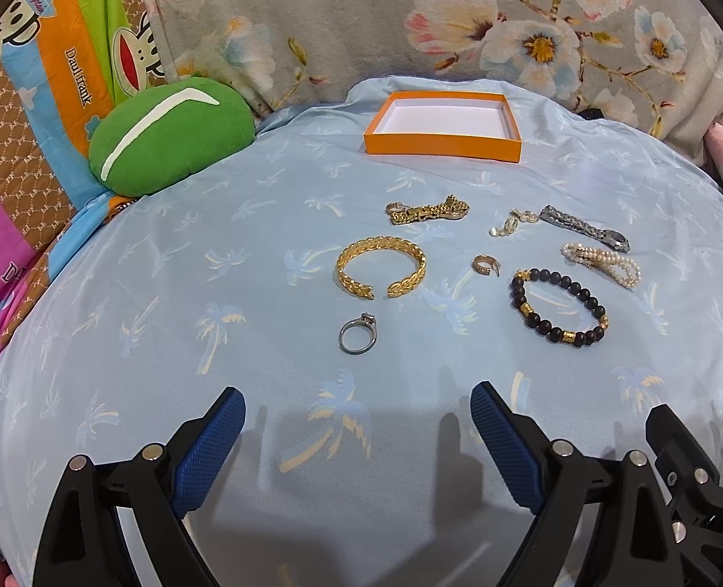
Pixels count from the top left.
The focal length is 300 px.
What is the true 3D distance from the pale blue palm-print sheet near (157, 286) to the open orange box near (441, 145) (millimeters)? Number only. 355
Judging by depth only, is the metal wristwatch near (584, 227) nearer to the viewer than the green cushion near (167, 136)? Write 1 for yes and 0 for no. 1
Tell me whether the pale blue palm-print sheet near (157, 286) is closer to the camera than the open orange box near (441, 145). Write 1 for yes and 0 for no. 1
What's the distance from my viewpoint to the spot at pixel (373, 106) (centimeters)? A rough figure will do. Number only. 49
